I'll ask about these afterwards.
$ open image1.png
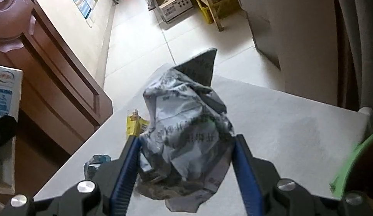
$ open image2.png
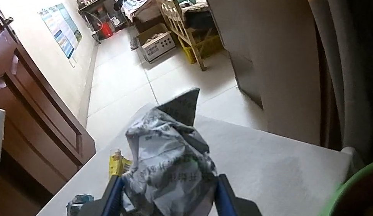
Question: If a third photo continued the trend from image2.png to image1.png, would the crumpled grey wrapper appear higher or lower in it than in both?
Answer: Higher

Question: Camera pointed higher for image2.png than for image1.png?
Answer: Yes

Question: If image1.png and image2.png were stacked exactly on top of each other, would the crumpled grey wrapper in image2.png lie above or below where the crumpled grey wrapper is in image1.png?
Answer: Below

